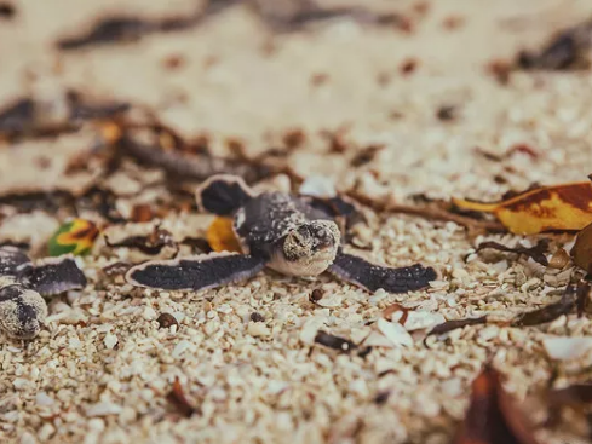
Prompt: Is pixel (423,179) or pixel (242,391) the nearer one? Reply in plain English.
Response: Looks like pixel (242,391).

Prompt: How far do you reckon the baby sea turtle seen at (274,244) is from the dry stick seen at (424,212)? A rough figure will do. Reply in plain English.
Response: They're about 0.06 m apart.

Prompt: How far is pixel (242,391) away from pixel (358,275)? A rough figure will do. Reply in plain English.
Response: My estimate is 0.05 m.

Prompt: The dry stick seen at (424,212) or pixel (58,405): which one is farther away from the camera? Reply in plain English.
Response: The dry stick seen at (424,212) is the more distant one.

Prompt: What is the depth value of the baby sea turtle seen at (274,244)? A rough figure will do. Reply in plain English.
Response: 0.29 m or so.

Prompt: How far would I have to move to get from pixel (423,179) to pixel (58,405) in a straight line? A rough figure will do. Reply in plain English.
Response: I get 0.14 m.

